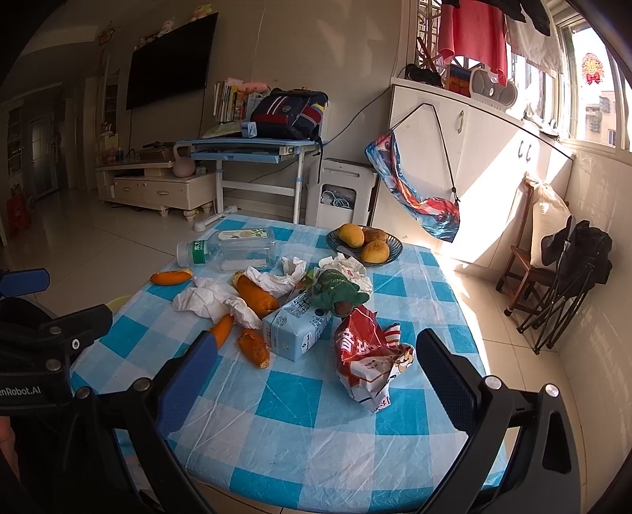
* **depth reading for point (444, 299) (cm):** 36
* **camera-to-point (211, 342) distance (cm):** 10
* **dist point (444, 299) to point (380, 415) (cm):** 24
